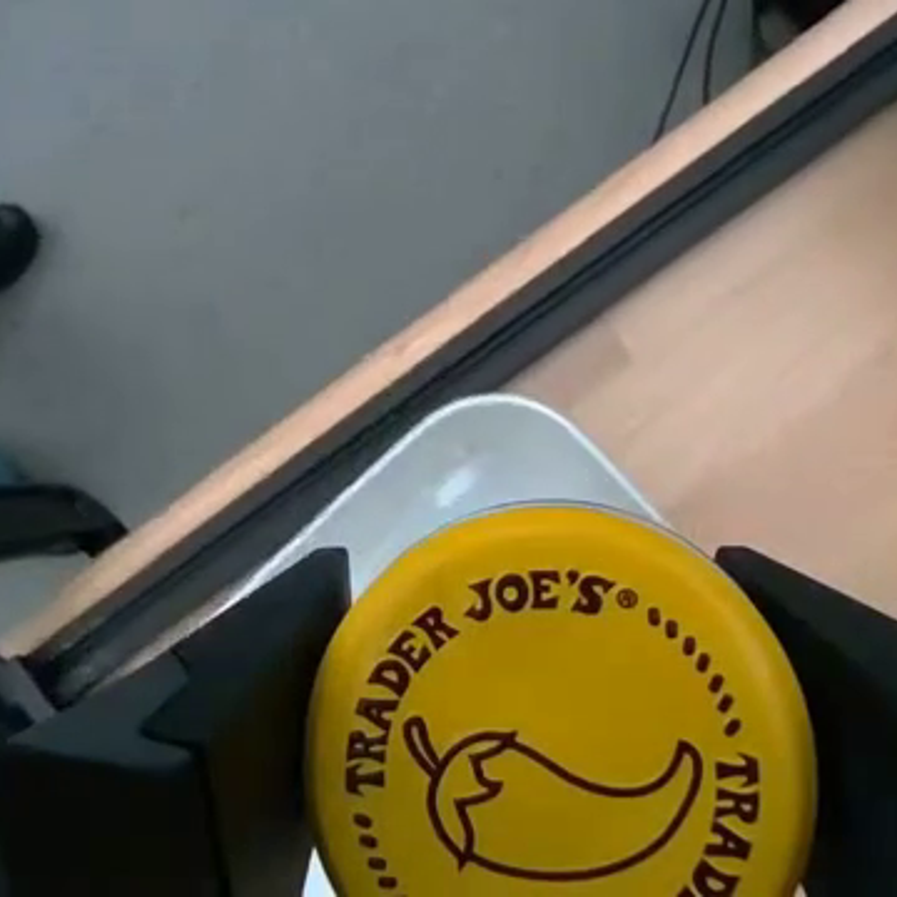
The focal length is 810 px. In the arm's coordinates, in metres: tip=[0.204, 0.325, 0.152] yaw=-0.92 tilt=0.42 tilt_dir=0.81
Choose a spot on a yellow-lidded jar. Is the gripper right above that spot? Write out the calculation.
Yellow-lidded jar: pixel (561, 743)
Where the gripper would land: (529, 597)
Offset right in the picture ≈ 0.003 m
Offset up in the picture ≈ -0.010 m
Picture right, in the arm's axes = (cos(yaw), sin(yaw)) = (cos(-0.92), sin(-0.92)) = (0.606, -0.796)
Picture up, in the arm's axes = (-sin(yaw), cos(yaw)) = (0.796, 0.606)
Move = offset right × picture right + offset up × picture up = 0.003 × (0.606, -0.796) + (-0.010) × (0.796, 0.606) = (-0.006, -0.008) m
Target = tip + move = (0.204, 0.325) + (-0.006, -0.008) = (0.198, 0.317) m
Length of the move = √((-0.006)² + (-0.008)²) = 0.010 m
Lined up (within 0.02 m)? 0.010 < 0.02, so yes
